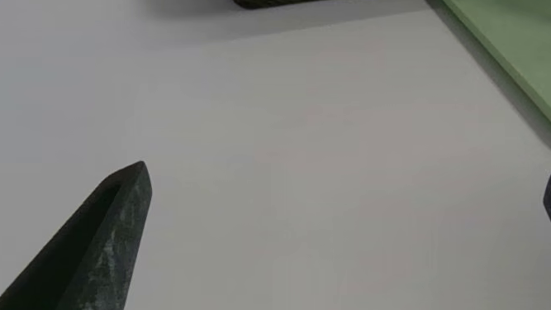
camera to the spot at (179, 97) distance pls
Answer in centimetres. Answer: 39.0
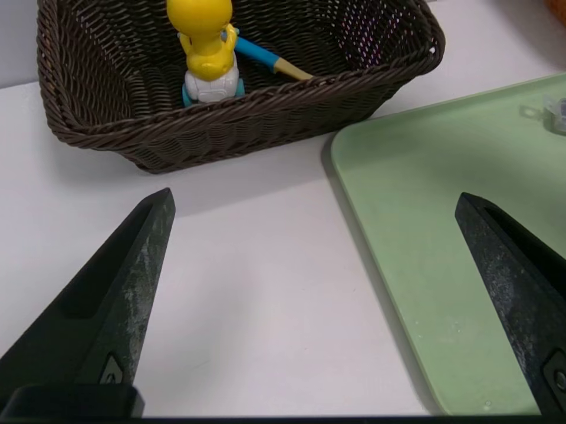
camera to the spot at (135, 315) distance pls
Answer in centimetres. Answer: 8.8
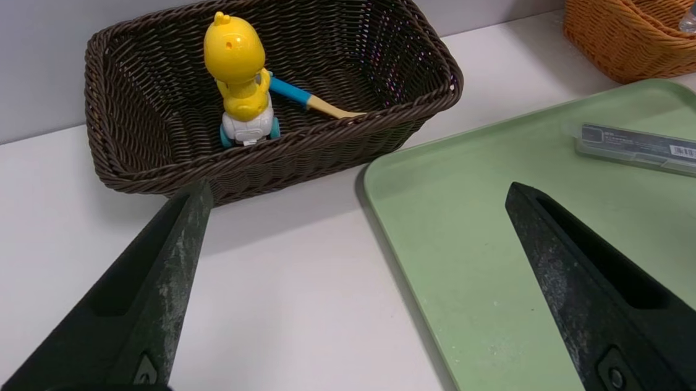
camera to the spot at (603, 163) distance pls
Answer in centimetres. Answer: 40.4
